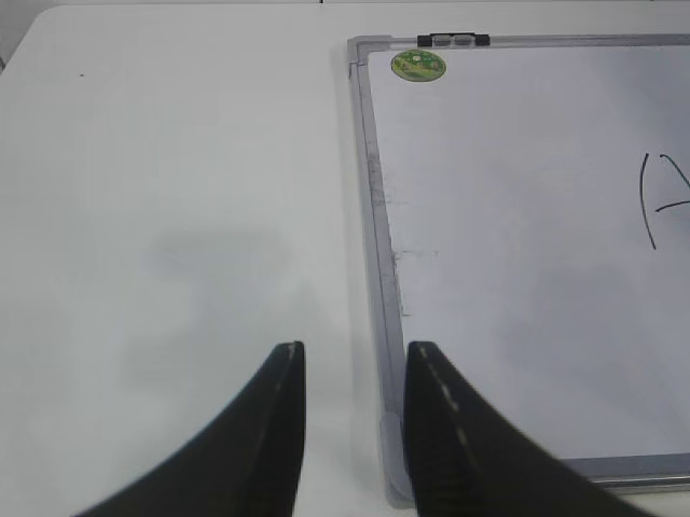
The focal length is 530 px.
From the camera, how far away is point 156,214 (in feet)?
1.364

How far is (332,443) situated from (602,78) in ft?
1.444

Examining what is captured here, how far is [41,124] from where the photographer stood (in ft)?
1.574

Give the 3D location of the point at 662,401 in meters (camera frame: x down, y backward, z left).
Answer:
(0.097, -0.324, -0.192)

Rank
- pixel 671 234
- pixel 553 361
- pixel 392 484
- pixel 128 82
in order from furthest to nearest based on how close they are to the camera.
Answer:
1. pixel 128 82
2. pixel 671 234
3. pixel 553 361
4. pixel 392 484

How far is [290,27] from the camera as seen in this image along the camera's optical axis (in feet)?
1.936

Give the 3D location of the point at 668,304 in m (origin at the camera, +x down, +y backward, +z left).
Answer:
(0.044, -0.367, -0.222)

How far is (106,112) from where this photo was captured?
0.492 m

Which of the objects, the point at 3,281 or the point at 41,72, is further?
the point at 41,72

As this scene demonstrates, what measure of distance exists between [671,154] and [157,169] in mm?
438

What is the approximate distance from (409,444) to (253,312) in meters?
0.262

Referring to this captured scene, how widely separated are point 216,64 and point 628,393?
0.463 metres

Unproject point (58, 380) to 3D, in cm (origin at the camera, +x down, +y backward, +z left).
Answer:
(8.6, -33.0, 17.7)

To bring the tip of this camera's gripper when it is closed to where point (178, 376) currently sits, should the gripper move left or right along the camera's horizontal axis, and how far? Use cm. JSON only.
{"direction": "left", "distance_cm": 10.6}

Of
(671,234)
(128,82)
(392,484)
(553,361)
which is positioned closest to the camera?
(392,484)

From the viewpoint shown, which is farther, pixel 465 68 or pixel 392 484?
pixel 465 68

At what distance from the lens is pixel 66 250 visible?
1.288 feet

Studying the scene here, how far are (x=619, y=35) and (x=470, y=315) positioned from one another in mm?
407

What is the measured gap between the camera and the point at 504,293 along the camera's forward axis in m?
0.371

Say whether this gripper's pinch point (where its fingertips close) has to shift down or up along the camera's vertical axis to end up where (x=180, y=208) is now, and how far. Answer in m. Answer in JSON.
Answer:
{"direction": "up", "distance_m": 0.057}

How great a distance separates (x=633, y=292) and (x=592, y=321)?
42 mm

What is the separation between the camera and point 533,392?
1.072ft

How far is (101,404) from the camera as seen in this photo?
0.321 m

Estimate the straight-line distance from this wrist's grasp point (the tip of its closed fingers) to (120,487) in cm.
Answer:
23.6

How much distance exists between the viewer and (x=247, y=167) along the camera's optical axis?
1.480 feet

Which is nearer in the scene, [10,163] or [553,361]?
[553,361]

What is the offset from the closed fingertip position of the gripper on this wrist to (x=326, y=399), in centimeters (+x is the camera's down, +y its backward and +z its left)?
(6.5, -20.5, 1.4)
